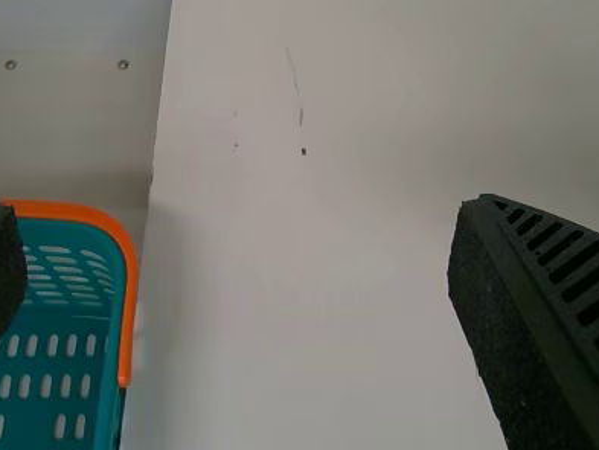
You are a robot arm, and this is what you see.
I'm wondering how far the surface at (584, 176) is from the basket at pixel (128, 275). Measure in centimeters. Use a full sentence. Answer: Taking depth into account, the basket at pixel (128, 275) and the surface at (584, 176) are 37.8 cm apart.
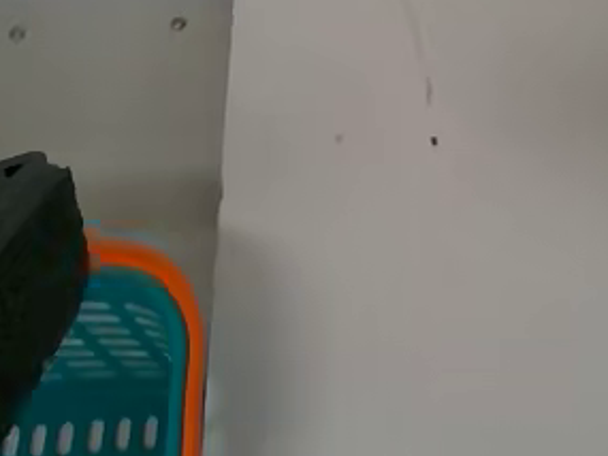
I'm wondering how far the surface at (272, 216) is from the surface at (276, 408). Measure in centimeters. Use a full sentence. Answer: Taking depth into account, the surface at (276, 408) and the surface at (272, 216) are 10.6 cm apart.
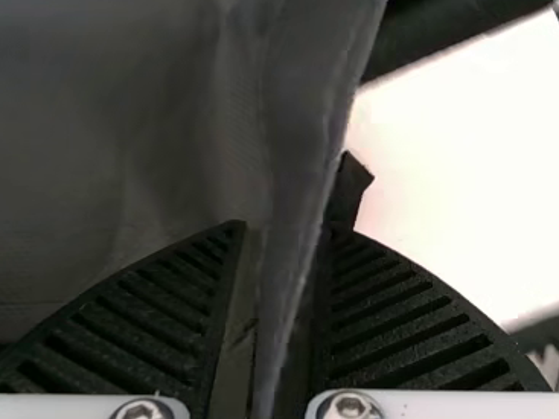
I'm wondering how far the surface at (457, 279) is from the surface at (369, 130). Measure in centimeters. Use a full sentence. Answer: Taking depth into account, the surface at (369, 130) and the surface at (457, 279) are 11.3 cm apart.
